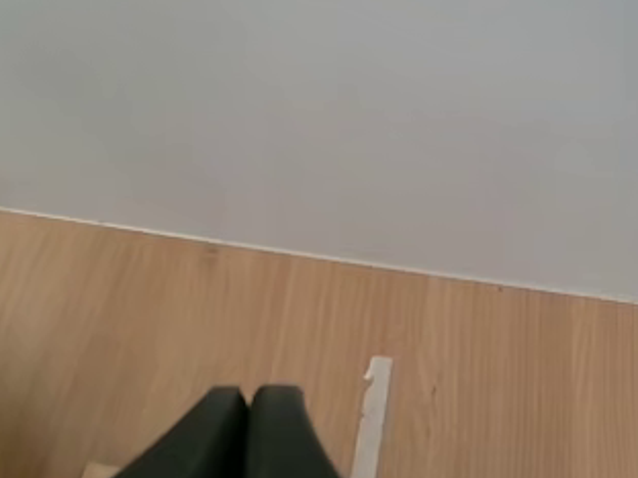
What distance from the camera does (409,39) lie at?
32.5cm

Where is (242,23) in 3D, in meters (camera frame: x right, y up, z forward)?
(-0.033, 0.093, 0.337)

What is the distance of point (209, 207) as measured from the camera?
0.46 meters

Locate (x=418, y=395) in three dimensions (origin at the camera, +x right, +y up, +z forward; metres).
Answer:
(0.053, -0.083, 0.425)

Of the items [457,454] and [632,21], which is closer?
[632,21]

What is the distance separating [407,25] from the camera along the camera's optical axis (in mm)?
320

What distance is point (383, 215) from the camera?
431 millimetres

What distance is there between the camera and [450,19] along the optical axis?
1.028ft

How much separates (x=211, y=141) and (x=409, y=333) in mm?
153

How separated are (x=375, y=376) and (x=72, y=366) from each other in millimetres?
166

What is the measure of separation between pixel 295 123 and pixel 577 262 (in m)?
0.17

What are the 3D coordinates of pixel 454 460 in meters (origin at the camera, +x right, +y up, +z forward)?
(0.069, -0.112, 0.404)

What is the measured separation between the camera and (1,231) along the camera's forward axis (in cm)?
49.5

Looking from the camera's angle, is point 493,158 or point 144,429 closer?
point 493,158

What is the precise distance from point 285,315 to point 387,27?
0.19 m

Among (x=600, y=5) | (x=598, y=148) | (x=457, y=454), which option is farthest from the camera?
(x=457, y=454)

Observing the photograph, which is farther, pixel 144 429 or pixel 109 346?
pixel 109 346

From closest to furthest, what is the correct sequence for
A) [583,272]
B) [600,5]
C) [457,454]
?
[600,5], [457,454], [583,272]

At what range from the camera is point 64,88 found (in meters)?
0.40

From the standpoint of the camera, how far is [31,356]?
0.45m

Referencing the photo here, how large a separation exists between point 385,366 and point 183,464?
1.159 ft

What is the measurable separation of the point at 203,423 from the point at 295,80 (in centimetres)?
27.4

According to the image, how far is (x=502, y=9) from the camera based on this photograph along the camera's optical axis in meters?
0.30
